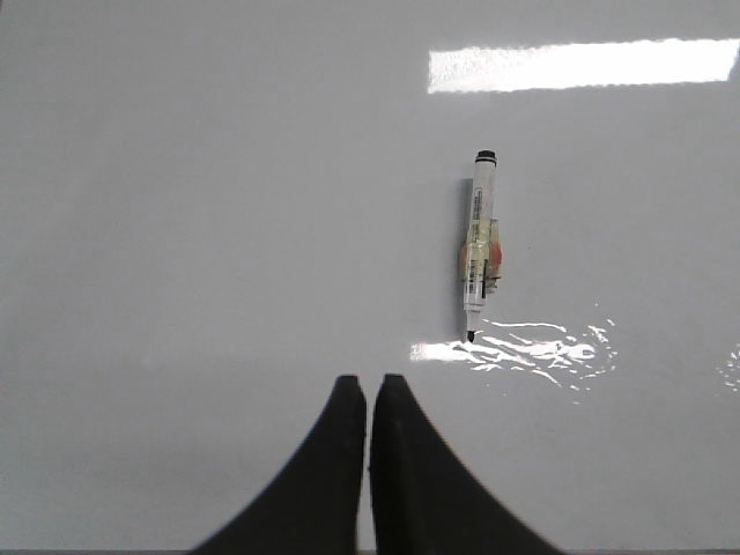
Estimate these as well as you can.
Compute the depth of the spot at (571, 106) in camera coordinates. I need it in m.
0.443 metres.
Report the depth value at the spot at (259, 175). I need it in m.
0.433 metres.
Compute the depth of the spot at (604, 126) in camera coordinates. I need it in m.
0.440 metres.
